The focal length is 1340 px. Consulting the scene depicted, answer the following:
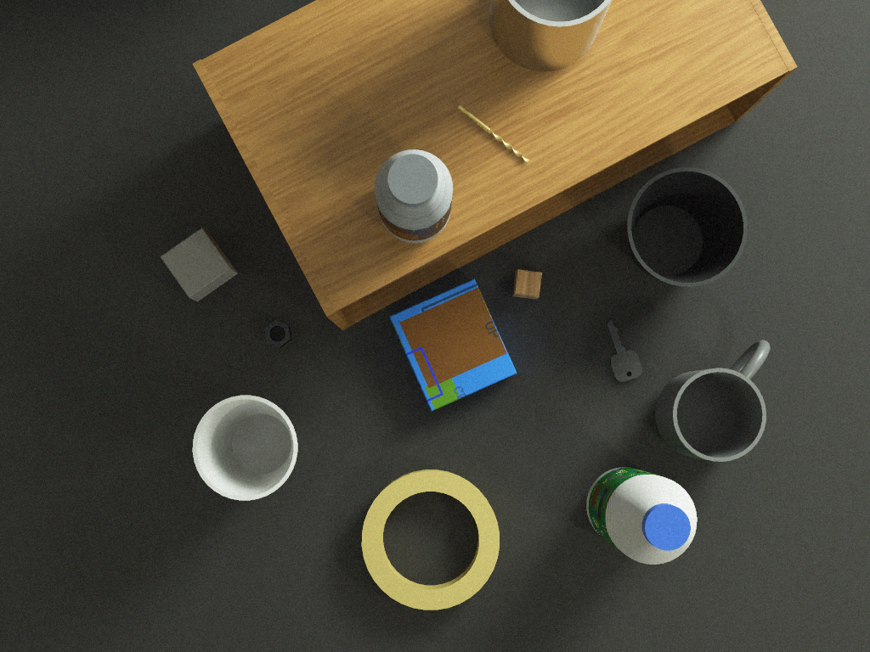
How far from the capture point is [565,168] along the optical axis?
91.7 cm

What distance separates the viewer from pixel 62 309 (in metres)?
1.08

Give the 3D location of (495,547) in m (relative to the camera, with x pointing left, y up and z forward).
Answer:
(-0.047, -0.172, 1.045)

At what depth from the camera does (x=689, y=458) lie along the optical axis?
3.521ft

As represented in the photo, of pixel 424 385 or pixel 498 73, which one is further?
pixel 424 385

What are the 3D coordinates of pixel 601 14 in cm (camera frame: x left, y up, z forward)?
(-10.2, 19.2, 82.5)

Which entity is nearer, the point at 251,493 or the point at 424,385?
the point at 251,493

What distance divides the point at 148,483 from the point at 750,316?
1.646ft

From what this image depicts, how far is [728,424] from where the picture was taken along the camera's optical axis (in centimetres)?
107.1

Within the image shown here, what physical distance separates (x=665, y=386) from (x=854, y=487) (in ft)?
0.56

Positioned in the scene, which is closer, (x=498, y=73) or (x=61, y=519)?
(x=498, y=73)

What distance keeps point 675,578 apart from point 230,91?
1.683 ft

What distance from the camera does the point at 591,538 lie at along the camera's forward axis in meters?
1.07

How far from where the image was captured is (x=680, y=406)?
3.516 feet

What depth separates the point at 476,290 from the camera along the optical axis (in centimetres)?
105.2

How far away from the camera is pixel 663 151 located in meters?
1.08

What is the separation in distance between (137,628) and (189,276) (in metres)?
0.28
